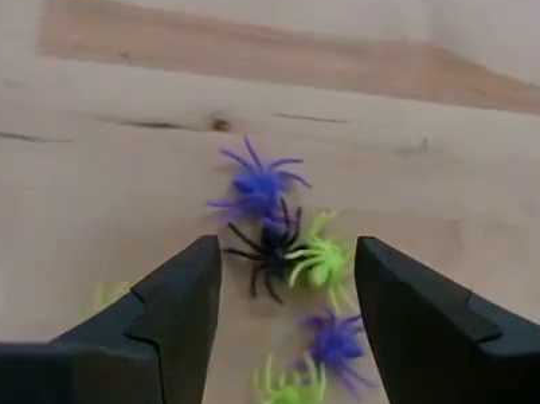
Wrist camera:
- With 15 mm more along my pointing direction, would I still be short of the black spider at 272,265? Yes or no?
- yes
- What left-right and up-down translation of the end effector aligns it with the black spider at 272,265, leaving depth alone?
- Just 4 mm left and 22 mm down.
